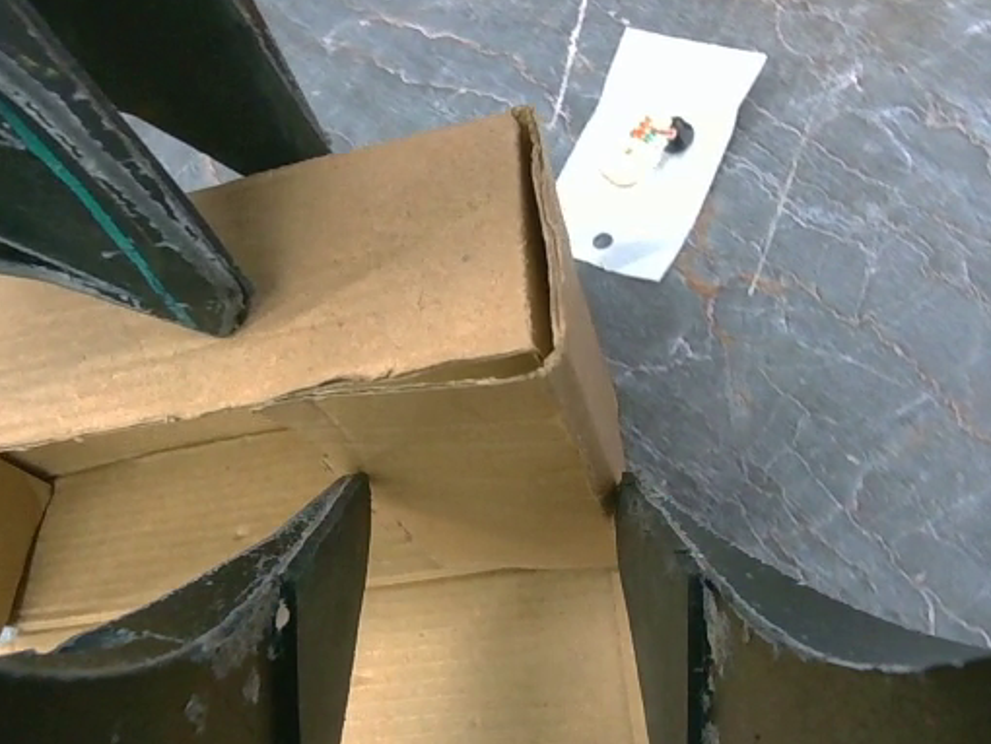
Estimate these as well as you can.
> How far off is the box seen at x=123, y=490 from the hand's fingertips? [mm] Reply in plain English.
It's 126mm.
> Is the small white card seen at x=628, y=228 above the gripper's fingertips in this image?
Yes.
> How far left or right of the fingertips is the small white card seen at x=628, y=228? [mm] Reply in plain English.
Estimate: 40mm to the right.
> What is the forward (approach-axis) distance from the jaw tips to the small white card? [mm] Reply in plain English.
It's 99mm.
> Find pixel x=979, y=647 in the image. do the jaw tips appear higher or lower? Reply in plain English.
In the image, the jaw tips appear higher than pixel x=979, y=647.
